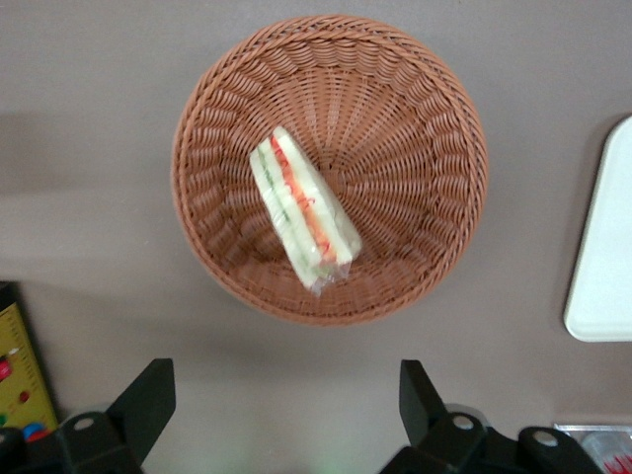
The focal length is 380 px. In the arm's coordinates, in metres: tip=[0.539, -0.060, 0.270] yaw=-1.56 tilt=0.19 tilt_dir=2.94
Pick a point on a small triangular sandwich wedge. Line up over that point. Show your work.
Small triangular sandwich wedge: pixel (301, 207)
Spot straight below the gripper: (310, 238)
Error right in the image ≈ -0.008 m
Error up in the image ≈ 0.020 m
Image right, in the arm's axes = (cos(yaw), sin(yaw)) = (cos(-1.56), sin(-1.56)) = (0.011, -1.000)
Image up, in the arm's axes = (-sin(yaw), cos(yaw)) = (1.000, 0.011)
Move = error right * image right + error up * image up = -0.008 * (0.011, -1.000) + 0.020 * (1.000, 0.011) = (0.020, 0.008) m
Target = tip + move = (0.539, -0.060) + (0.020, 0.008) = (0.559, -0.052) m
Distance to move = sqrt(0.020^2 + 0.008^2) = 0.022 m
Lined up before the move (within 0.02 m)? 0.022 >= 0.02, so no
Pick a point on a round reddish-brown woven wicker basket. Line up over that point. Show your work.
Round reddish-brown woven wicker basket: pixel (416, 127)
Spot straight below the gripper: (310, 238)
Error right in the image ≈ 0.100 m
Error up in the image ≈ 0.080 m
Image right, in the arm's axes = (cos(yaw), sin(yaw)) = (cos(-1.56), sin(-1.56)) = (0.011, -1.000)
Image up, in the arm's axes = (-sin(yaw), cos(yaw)) = (1.000, 0.011)
Move = error right * image right + error up * image up = 0.100 * (0.011, -1.000) + 0.080 * (1.000, 0.011) = (0.081, -0.099) m
Target = tip + move = (0.539, -0.060) + (0.081, -0.099) = (0.620, -0.159) m
Distance to move = sqrt(0.081^2 + (-0.099)^2) = 0.128 m
Lined up before the move (within 0.02 m)? 0.128 >= 0.02, so no
